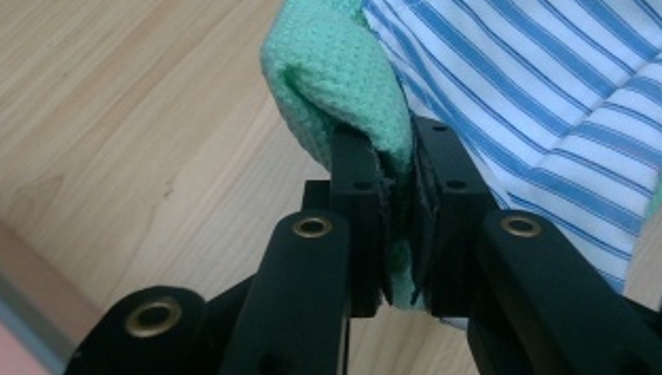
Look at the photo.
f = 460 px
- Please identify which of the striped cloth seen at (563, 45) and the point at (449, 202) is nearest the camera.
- the point at (449, 202)
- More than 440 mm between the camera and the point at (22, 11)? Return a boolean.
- false
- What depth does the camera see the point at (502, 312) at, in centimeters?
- 7.0 cm
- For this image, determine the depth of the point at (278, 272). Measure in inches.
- 2.5 in
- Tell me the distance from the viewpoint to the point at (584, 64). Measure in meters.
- 0.110 m
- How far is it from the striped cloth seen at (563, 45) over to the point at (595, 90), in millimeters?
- 14 mm
